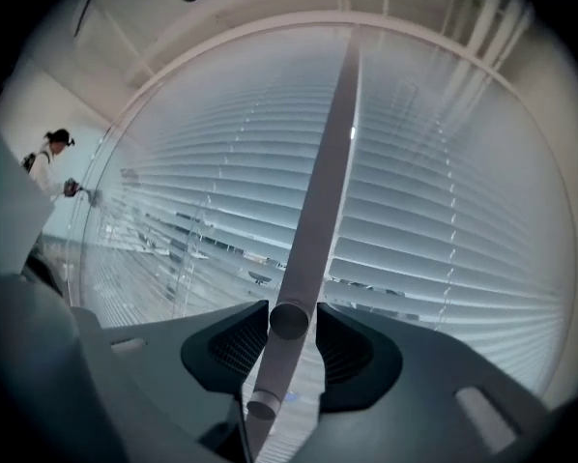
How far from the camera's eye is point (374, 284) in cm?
12.5

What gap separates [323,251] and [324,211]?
1.26 inches

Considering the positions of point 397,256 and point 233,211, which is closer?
point 397,256

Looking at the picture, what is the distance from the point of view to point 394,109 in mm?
157

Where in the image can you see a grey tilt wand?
(325, 183)

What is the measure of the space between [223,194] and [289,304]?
177 millimetres

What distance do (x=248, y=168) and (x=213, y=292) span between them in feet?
0.58

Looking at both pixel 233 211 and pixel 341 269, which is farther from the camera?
pixel 233 211

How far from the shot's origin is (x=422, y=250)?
11.9 centimetres

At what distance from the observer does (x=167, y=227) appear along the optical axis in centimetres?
22.7

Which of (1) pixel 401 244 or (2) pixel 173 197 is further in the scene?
(2) pixel 173 197

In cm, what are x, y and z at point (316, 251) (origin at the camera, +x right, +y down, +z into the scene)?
(2.1, 1.5, 10.9)

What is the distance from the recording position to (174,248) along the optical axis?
21.2 centimetres

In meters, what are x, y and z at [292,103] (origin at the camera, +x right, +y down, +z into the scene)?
(0.004, -0.224, 0.209)

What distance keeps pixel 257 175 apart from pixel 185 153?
0.21 metres

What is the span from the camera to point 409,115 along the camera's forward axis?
0.15 metres

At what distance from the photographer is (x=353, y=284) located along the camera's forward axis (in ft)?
0.42

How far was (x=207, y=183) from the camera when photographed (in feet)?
0.72
